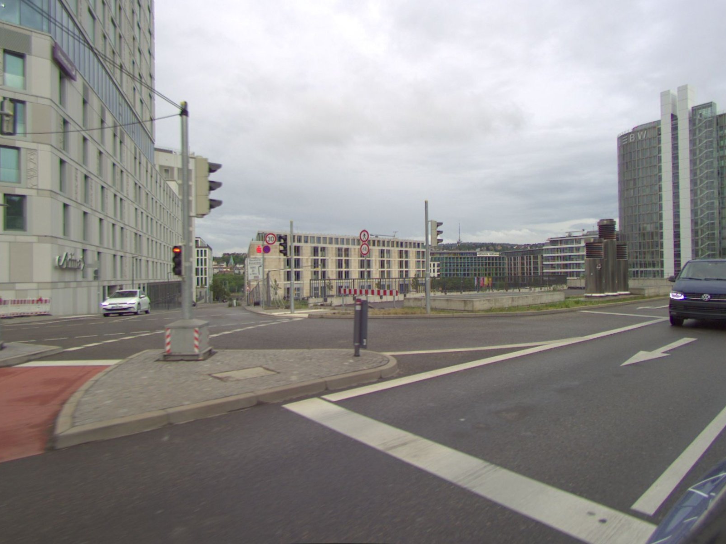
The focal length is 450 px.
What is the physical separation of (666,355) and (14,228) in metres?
33.3

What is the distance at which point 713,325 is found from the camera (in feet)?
43.2

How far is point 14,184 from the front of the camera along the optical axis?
1061 inches

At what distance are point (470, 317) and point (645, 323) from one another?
4.90 meters

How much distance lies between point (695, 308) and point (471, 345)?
779 cm

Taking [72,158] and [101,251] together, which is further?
[101,251]

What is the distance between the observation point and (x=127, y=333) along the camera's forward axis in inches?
490

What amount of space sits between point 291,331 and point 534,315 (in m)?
8.77

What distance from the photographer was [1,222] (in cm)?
2643

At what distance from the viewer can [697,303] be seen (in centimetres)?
1282

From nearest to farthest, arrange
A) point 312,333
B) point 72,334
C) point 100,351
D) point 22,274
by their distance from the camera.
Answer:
point 100,351 → point 312,333 → point 72,334 → point 22,274

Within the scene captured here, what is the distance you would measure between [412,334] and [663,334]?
618 centimetres

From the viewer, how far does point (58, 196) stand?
29.4 metres

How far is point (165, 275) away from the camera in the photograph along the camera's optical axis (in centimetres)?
7253

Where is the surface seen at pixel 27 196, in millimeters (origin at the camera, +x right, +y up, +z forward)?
(-21132, 4596, 27306)

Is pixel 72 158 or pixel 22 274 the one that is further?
pixel 72 158

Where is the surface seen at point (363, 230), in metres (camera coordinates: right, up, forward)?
(0.01, 1.96, 21.81)

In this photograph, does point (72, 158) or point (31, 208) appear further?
point (72, 158)

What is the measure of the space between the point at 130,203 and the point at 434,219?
4435 cm

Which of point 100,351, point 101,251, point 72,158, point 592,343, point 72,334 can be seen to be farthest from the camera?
point 101,251

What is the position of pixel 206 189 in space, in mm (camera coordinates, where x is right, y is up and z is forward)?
(-2541, 1293, 7181)

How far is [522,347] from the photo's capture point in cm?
908

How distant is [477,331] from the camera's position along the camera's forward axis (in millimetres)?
11510
